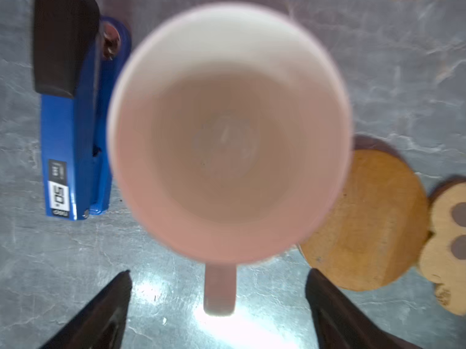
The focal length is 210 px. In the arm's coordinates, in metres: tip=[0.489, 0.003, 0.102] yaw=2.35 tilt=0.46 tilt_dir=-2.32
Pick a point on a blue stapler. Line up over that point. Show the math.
Blue stapler: pixel (73, 147)
Spot straight below the gripper: (216, 283)
Error right in the image ≈ -0.096 m
Error up in the image ≈ 0.061 m
Image right, in the arm's axes = (cos(yaw), sin(yaw)) = (cos(2.35), sin(2.35)) = (-0.703, 0.711)
Image up, in the arm's axes = (-sin(yaw), cos(yaw)) = (-0.711, -0.703)
Move = error right × image right + error up × image up = -0.096 × (-0.703, 0.711) + 0.061 × (-0.711, -0.703) = (0.024, -0.111) m
Goal = tip + move = (0.489, 0.003) + (0.024, -0.111) = (0.513, -0.108) m
Distance to move = √(0.024² + (-0.111)²) = 0.114 m
Lined up before moving (within 0.02 m)? 0.114 ≥ 0.02, so no
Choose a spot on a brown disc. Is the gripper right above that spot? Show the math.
Brown disc: pixel (368, 224)
Spot straight below the gripper: (216, 283)
Error right in the image ≈ 0.123 m
Error up in the image ≈ 0.005 m
Image right, in the arm's axes = (cos(yaw), sin(yaw)) = (cos(2.35), sin(2.35)) = (-0.703, 0.711)
Image up, in the arm's axes = (-sin(yaw), cos(yaw)) = (-0.711, -0.703)
Move = error right × image right + error up × image up = 0.123 × (-0.703, 0.711) + 0.005 × (-0.711, -0.703) = (-0.090, 0.084) m
Goal = tip + move = (0.489, 0.003) + (-0.090, 0.084) = (0.399, 0.087) m
Distance to move = √((-0.090)² + 0.084²) = 0.123 m
Lined up (within 0.02 m)? 0.123 ≥ 0.02, so no
